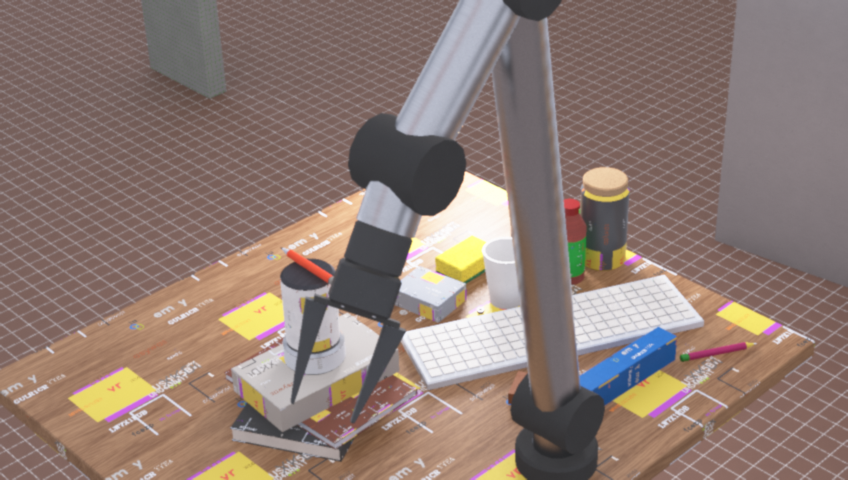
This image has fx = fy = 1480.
Q: is the spot at (589, 437) behind the jar at (605, 217) depth-wise
a. No
b. Yes
A: a
Q: What distance is the keyboard at (503, 336) from the camera at?
a. 2.17 metres
b. 1.10 metres
c. 4.28 metres
A: a
Q: The box at (316, 391) vs the sponge at (462, 260): is the first one nearer the camera?
a. No
b. Yes
A: b
Q: Does the spot at (610, 93) lie beyond 10 metres of the camera?
a. No
b. Yes
A: a
Q: What distance is the spot at (263, 369) from the camera at?
a. 0.94 metres
b. 2.02 metres
c. 1.38 metres
A: b
Q: Tell me the distance from the camera to the spot at (133, 340).
a. 0.66 metres
b. 1.21 metres
c. 2.21 metres
d. 0.36 metres
A: c
